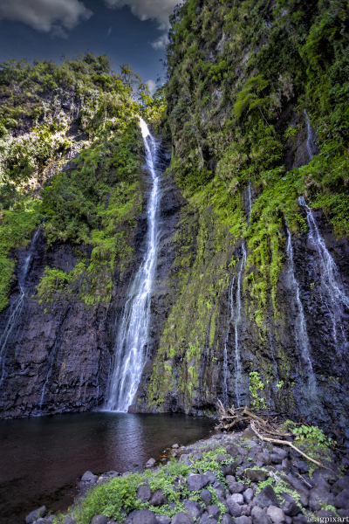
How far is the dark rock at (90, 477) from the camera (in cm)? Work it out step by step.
Opposite edges: (82, 475), (97, 480)
Real span ≈ 36.3 cm
Span in the image = √((97 - 82)² + (480 - 475)²) = 16 px
Focal length ≈ 240 px
Distance from the camera = focal length × real span / span in the image = 240 × 36.3 / 16 = 544.5 cm
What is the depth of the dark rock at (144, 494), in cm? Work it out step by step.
Opposite edges: (144, 485), (144, 502)
Real span ≈ 29.7 cm
Span in the image = 502 - 485 = 17 px
Distance from the camera = focal length × real span / span in the image = 240 × 29.7 / 17 = 419.3 cm
